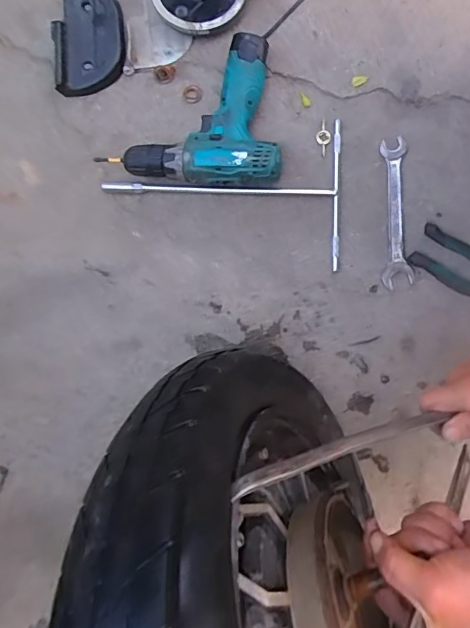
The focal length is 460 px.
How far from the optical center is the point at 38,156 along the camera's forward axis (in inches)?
23.90

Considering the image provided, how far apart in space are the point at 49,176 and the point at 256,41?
0.310m

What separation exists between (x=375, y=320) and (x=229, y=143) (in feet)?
0.918

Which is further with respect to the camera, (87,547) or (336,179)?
(336,179)

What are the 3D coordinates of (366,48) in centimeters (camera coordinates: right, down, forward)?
(17.3, -35.4, 51.9)

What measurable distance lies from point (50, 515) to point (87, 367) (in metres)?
0.152

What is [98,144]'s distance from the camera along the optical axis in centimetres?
58.6

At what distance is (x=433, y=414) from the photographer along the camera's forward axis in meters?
0.419

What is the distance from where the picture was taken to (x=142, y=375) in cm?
61.3

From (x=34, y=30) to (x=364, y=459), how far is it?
67.5 centimetres

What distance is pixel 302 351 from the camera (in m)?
0.583

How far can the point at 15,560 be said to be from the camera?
659mm

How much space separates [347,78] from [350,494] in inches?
19.14

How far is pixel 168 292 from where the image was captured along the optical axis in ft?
1.975

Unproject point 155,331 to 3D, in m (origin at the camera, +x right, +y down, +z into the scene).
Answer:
(-0.085, 0.006, 0.607)

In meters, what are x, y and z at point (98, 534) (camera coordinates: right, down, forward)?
(-0.061, 0.101, 0.302)

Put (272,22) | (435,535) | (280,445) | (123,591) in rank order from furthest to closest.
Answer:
(272,22), (280,445), (435,535), (123,591)

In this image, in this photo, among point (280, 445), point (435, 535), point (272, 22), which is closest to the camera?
point (435, 535)

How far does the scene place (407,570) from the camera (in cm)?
36.3

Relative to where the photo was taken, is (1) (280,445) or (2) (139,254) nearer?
(1) (280,445)

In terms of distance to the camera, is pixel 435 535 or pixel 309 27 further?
pixel 309 27

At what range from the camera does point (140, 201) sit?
1.945 ft

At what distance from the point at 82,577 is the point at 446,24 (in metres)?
0.645
